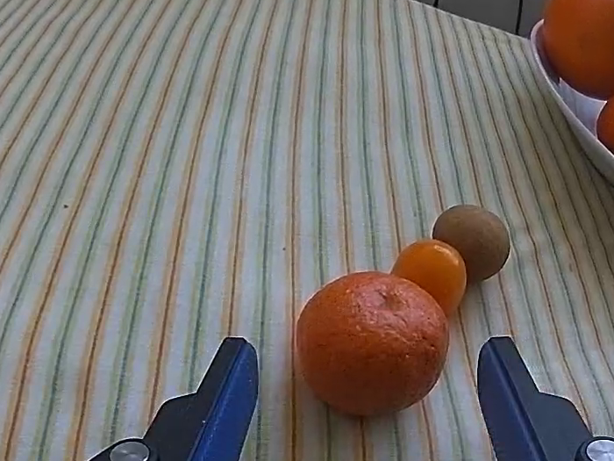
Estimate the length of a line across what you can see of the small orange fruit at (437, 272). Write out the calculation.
Real span ≈ 2.3 cm
Opposite edges: (405, 247), (464, 294)
Apparent span = √((464 - 405)² + (294 - 247)²) = 75 px
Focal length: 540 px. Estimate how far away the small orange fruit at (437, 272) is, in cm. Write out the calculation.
Distance = focal length × real span / apparent span = 540 × 2.3 / 75 = 16.6 cm
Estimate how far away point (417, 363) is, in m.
0.124
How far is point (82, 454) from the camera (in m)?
0.108
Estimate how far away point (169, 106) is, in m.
0.198
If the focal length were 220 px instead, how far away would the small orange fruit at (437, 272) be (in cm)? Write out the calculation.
Distance = focal length × real span / apparent span = 220 × 2.3 / 75 = 6.7 cm
